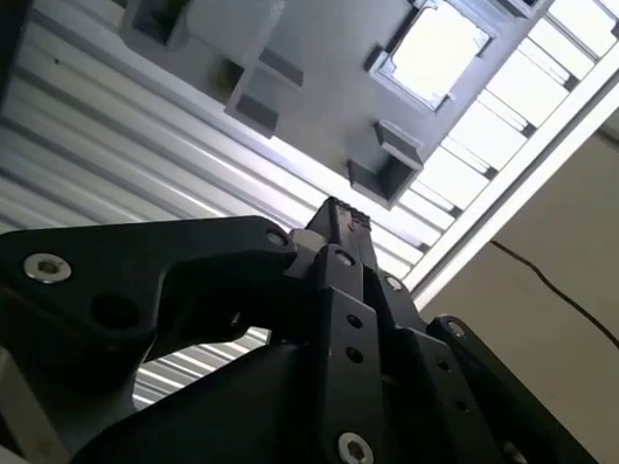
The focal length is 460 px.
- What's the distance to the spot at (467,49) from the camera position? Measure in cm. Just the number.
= 28
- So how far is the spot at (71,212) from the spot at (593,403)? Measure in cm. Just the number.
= 193
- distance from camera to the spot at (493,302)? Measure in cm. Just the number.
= 143
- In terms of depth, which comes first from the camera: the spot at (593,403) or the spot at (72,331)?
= spot at (72,331)
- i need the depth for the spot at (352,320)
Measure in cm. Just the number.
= 9
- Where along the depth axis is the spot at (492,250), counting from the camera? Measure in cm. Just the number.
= 133
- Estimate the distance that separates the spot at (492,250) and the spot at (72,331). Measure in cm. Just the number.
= 139
